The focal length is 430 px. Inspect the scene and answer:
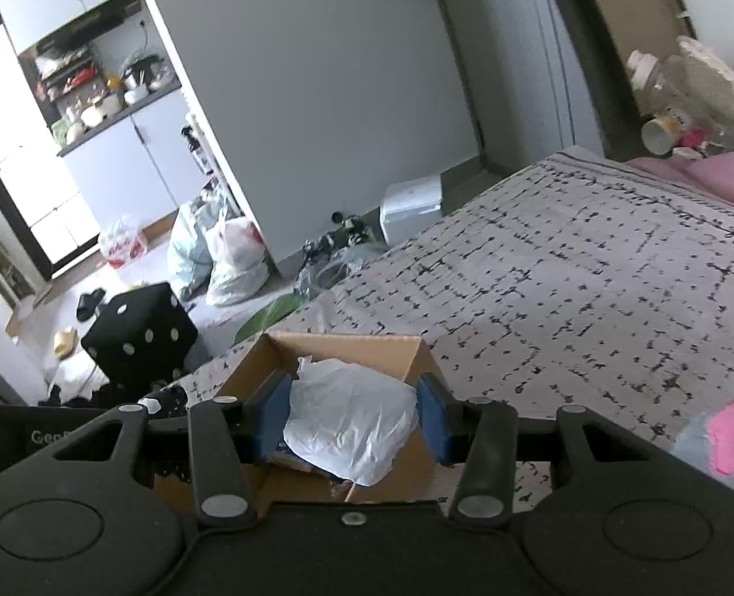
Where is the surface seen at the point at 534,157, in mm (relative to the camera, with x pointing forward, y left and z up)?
(1398, -589, 485)

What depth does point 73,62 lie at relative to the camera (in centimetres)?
198.2

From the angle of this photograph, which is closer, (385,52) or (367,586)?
(367,586)

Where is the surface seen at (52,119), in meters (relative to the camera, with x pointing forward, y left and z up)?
(2.089, 2.018, 1.120)

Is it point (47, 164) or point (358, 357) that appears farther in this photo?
point (47, 164)

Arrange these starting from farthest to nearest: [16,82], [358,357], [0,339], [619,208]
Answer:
[16,82] > [0,339] > [619,208] > [358,357]

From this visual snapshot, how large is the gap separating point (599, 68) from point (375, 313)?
21.59 inches

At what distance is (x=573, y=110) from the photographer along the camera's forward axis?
3.645 feet

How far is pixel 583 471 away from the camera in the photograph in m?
0.063

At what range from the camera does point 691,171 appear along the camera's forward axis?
0.479 meters

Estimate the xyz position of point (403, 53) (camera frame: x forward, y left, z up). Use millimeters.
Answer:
(1348, -134, 849)

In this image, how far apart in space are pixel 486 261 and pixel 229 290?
1165 millimetres

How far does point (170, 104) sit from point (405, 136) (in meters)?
1.463

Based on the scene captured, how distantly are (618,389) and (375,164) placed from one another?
132.2 centimetres

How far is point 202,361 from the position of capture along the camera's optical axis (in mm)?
1288

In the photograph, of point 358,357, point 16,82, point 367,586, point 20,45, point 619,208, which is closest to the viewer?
point 367,586

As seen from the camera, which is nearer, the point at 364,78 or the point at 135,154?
the point at 364,78

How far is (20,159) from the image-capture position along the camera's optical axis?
6.986 ft

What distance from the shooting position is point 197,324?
4.829 ft

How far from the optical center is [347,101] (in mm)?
1351

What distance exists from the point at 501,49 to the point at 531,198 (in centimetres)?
98.5

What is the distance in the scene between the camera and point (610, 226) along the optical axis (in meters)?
0.441

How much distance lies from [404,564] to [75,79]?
3029 millimetres
